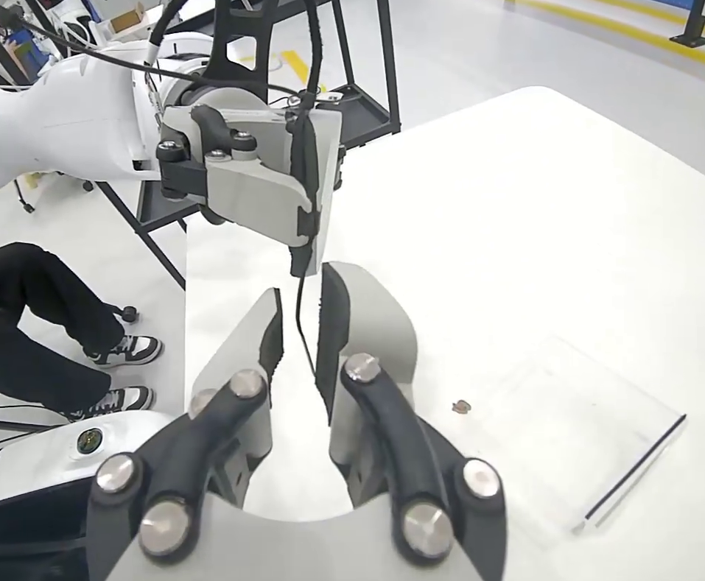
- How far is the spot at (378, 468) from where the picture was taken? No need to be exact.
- ~73 mm
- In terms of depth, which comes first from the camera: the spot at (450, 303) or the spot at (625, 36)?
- The spot at (450, 303)
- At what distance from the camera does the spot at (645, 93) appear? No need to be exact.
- ~1022 mm
